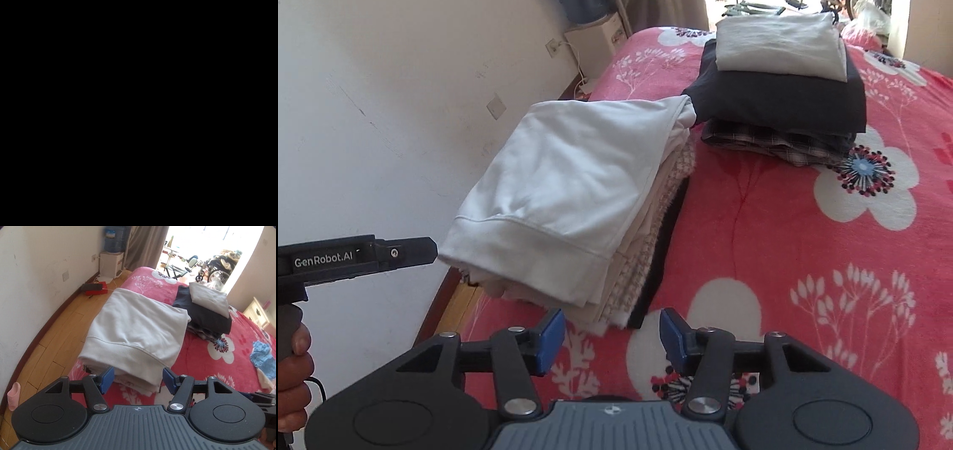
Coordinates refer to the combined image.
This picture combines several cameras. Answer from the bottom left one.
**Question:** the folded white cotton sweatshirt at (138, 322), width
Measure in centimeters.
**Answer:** 24.8 cm

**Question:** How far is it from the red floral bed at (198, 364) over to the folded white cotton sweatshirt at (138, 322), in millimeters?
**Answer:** 319 mm

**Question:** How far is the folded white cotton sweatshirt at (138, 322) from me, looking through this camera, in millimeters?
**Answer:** 361 mm

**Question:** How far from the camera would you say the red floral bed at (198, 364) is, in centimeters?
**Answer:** 49.3 cm

